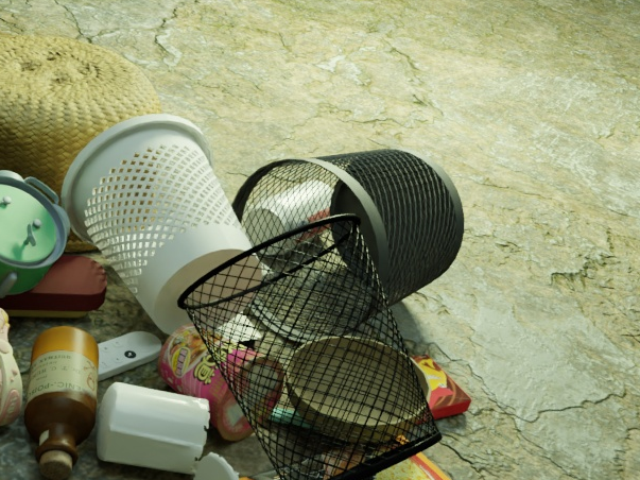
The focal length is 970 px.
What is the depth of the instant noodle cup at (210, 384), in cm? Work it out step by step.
Edges: (163, 344), (252, 431)
Physical size ~ 13.0 cm
Size in the image = sqrt((252 - 163)**2 + (431 - 344)**2) = 124 px
Distance = focal length * physical size / size in the image = 970 * 13.0 / 124 = 101.7 cm
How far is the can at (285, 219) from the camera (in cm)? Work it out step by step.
Edges: (246, 232), (333, 188)
Physical size ~ 13.5 cm
Size in the image = sqrt((333 - 246)**2 + (232 - 188)**2) = 97 px
Distance = focal length * physical size / size in the image = 970 * 13.5 / 97 = 135.0 cm
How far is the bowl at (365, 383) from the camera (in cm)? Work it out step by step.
Edges: (286, 387), (427, 387)
Physical size ~ 14.8 cm
Size in the image = 427 - 286 = 141 px
Distance = focal length * physical size / size in the image = 970 * 14.8 / 141 = 101.8 cm
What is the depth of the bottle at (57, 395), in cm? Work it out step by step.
Edges: (69, 325), (55, 479)
Physical size ~ 15.3 cm
Size in the image = sqrt((69 - 55)**2 + (479 - 325)**2) = 155 px
Distance = focal length * physical size / size in the image = 970 * 15.3 / 155 = 95.7 cm
